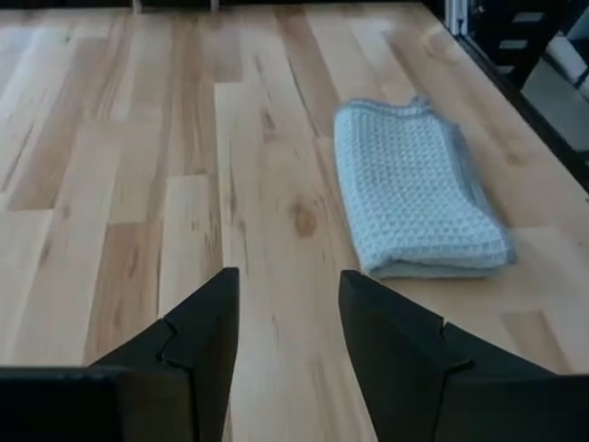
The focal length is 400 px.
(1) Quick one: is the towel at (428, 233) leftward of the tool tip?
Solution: no
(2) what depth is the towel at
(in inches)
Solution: 11.0 inches
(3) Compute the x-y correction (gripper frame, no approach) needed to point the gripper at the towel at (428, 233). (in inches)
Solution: 4.4 inches to the right and 1.8 inches down
